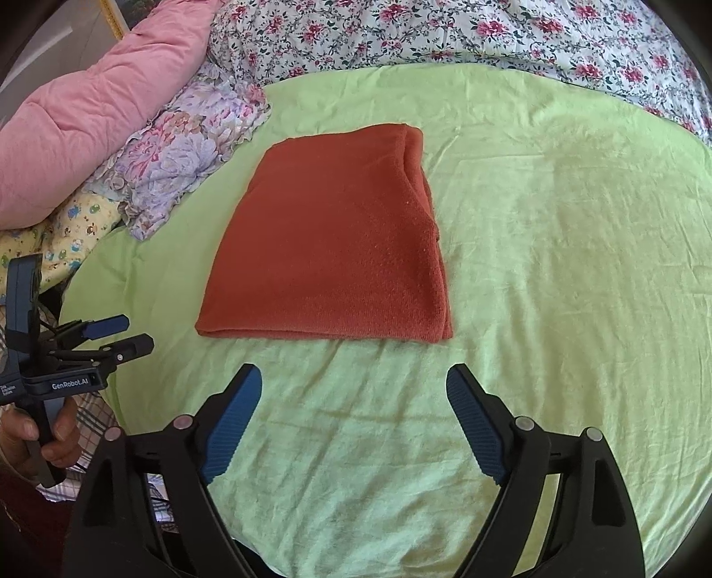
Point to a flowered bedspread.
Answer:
(489,35)

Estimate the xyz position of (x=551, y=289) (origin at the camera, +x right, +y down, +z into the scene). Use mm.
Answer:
(163, -4, 184)

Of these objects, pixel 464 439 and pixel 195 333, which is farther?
pixel 195 333

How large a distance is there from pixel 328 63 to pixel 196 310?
51.8 centimetres

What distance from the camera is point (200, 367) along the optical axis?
22.9 centimetres

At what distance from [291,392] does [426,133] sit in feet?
1.201

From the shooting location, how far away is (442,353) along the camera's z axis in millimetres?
185

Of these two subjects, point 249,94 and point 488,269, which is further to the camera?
point 249,94

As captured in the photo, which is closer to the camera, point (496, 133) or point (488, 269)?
point (488, 269)

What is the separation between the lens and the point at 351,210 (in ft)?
0.757

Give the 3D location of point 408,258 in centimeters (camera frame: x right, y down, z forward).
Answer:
(3.8, -2.5, 19.1)

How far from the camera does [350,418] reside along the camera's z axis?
17.6 centimetres

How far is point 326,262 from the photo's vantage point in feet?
0.703

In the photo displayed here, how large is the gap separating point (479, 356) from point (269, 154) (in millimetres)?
375

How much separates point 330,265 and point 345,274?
0.051 feet

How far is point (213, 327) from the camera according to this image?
23.2 centimetres

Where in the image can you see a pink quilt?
(89,111)

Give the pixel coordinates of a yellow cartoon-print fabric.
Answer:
(66, 240)

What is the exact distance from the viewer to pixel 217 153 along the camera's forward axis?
18.87 inches

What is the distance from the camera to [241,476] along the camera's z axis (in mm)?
164
